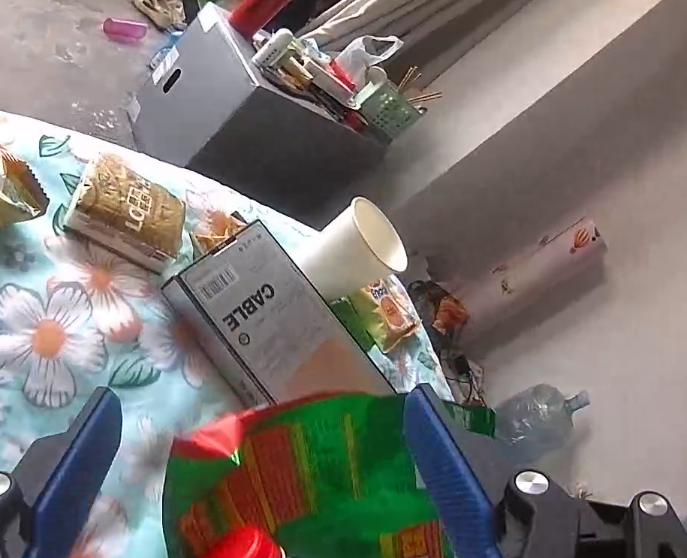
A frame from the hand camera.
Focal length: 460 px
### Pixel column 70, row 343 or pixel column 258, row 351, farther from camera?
pixel column 258, row 351

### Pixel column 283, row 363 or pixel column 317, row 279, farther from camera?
pixel column 317, row 279

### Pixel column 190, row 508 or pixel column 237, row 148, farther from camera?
pixel column 237, row 148

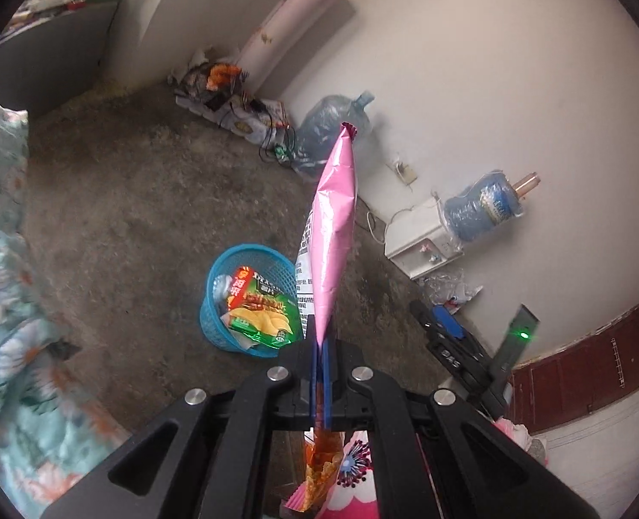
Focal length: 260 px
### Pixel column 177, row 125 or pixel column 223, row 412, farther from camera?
pixel column 177, row 125

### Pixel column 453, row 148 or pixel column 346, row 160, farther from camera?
pixel column 453, row 148

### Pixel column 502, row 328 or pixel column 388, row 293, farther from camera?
pixel column 502, row 328

